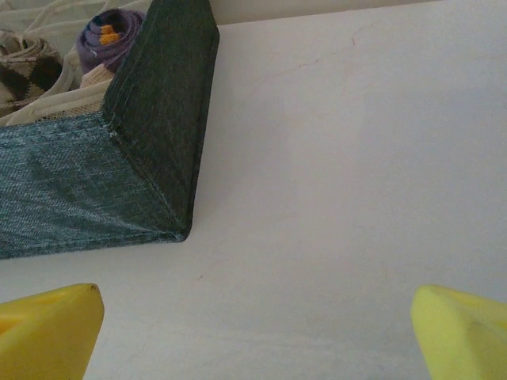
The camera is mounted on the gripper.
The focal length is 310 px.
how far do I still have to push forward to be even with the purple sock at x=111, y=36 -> around 13.7 cm
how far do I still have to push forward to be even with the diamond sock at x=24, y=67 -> around 14.8 cm
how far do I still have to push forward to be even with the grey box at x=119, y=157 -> around 6.9 cm
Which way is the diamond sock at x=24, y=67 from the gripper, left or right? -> left
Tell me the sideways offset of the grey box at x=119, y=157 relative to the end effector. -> left 6.5 cm
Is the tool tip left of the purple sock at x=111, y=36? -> nope
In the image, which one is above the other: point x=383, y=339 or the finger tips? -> the finger tips
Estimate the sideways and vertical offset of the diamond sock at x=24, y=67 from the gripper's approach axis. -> left 15.4 cm, up 5.3 cm
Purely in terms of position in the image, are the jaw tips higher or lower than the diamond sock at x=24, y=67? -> lower
